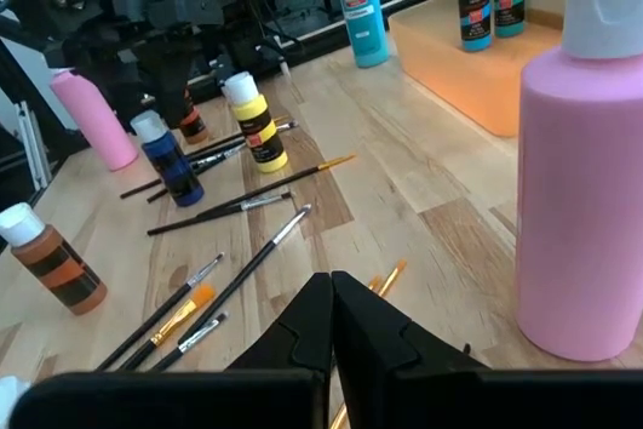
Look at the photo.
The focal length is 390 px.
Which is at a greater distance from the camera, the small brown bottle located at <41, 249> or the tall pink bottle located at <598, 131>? small brown bottle
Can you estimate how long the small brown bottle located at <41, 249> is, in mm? 102
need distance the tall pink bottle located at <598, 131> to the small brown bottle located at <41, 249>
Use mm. 339
